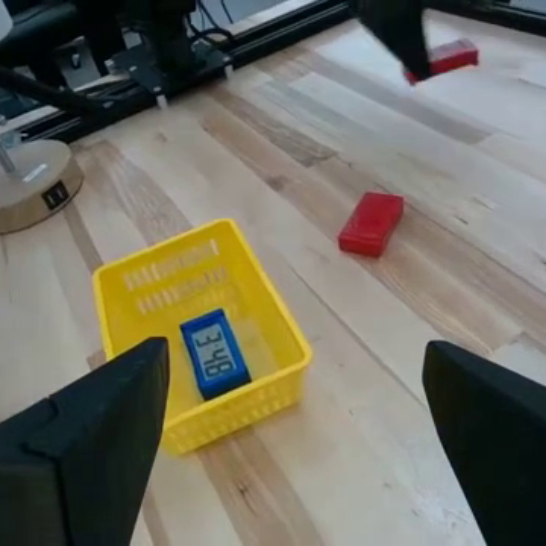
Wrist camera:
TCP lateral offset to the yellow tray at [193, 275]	left by 0.057 m
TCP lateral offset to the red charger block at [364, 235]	right by 0.080 m
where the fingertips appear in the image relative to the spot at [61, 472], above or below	above
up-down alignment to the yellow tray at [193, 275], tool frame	down by 0.080 m
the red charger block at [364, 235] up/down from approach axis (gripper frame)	down by 0.053 m
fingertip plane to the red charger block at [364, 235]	0.285 m
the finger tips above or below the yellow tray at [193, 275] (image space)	below
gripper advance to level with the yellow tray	0.269 m
